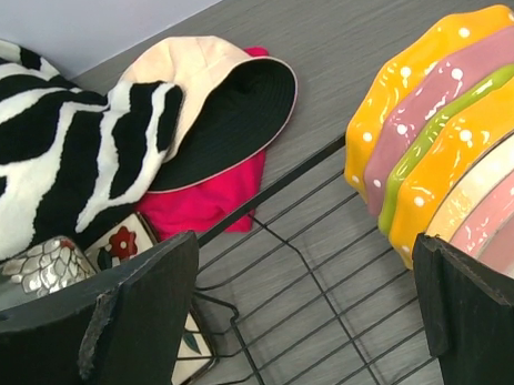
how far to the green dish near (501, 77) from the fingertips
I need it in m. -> 0.189 m
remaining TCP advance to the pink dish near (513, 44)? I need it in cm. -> 17.1 cm
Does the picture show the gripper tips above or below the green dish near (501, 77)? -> below
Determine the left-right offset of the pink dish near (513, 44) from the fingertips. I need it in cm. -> right by 13.1 cm
